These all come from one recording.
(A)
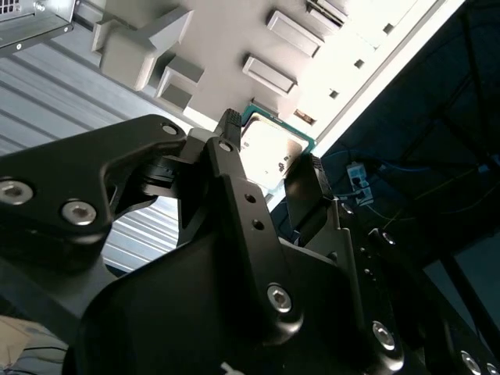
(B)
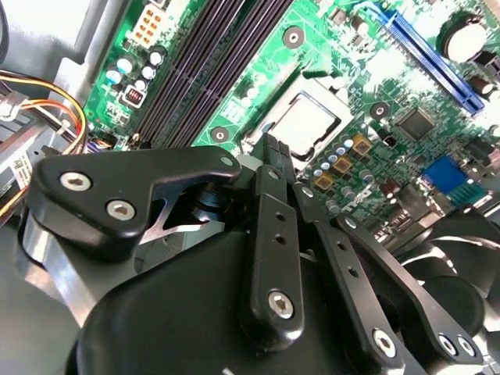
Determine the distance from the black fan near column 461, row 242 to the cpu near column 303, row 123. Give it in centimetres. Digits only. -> 12.0
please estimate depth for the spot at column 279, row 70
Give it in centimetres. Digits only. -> 18.4
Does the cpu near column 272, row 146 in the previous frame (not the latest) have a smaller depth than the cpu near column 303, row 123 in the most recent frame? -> Yep
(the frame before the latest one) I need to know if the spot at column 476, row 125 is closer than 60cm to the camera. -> Nope
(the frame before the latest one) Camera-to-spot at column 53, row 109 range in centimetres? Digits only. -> 37.5
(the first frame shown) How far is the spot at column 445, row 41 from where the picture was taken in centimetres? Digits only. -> 103.2
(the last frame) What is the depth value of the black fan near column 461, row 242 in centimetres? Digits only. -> 18.5
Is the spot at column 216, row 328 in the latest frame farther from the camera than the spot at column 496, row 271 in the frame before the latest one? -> Nope
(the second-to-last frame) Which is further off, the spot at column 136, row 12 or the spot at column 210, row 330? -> spot at column 136, row 12
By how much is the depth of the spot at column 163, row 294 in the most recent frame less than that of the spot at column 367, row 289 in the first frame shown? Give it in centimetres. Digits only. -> 2.2
